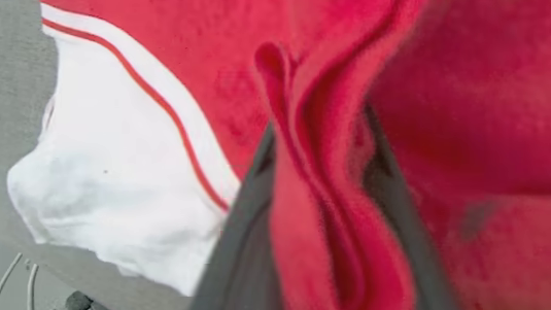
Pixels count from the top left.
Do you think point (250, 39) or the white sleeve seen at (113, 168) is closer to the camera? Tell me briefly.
That would be point (250, 39).
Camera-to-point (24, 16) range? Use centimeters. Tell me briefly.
About 30.5 centimeters from the camera.
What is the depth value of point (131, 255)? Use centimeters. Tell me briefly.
Approximately 22.2 centimeters.
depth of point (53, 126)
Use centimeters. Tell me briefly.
About 25.5 centimeters.
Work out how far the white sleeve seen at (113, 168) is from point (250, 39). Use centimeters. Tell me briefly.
Around 8.7 centimeters, point to point.
